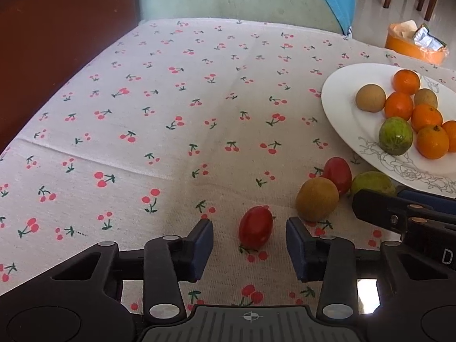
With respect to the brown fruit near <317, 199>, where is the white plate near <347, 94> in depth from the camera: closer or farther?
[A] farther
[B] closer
A
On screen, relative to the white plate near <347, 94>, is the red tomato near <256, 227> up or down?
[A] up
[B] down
B
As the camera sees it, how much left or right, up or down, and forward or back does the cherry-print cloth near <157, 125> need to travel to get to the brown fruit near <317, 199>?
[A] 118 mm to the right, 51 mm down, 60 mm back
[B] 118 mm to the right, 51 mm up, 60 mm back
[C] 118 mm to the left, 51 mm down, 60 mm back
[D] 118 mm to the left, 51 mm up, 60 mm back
A
